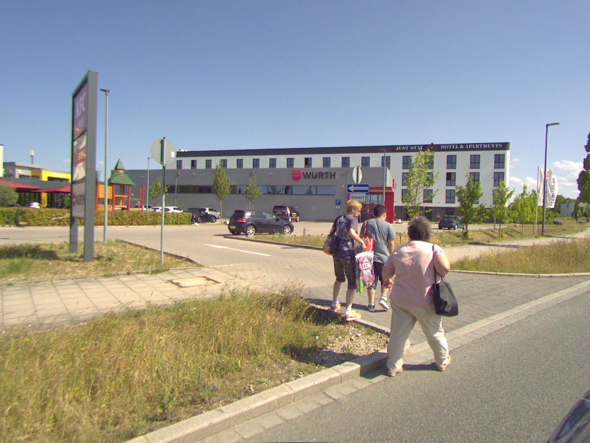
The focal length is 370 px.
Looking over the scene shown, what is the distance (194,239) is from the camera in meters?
17.3

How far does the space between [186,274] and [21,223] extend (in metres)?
24.1

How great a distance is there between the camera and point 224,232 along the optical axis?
23.3m

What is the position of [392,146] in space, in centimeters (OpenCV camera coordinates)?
(1942, -1427, 7245)

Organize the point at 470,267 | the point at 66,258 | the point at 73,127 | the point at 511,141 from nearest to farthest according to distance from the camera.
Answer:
the point at 66,258
the point at 470,267
the point at 73,127
the point at 511,141

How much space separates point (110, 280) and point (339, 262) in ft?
15.3

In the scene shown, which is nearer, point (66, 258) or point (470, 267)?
point (66, 258)

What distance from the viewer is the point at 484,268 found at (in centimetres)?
984

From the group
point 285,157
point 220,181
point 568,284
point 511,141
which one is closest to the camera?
point 568,284

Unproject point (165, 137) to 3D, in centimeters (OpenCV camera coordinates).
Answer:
(-310, -193, 873)

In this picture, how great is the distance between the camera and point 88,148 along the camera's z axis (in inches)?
342

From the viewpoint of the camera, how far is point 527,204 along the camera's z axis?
121 feet

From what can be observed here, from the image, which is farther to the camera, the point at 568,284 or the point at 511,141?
the point at 511,141

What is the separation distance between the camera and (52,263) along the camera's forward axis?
8.41 metres

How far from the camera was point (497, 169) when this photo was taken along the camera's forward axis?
66.5 meters

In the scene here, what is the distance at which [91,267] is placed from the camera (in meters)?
7.97

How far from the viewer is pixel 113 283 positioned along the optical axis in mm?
6918

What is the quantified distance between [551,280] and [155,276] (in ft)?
28.8

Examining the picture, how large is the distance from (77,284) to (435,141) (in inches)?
2855

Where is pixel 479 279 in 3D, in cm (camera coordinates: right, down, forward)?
(426, 128, 843)

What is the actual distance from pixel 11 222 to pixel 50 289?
2305cm

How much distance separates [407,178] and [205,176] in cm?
3612

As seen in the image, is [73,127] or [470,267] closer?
[470,267]
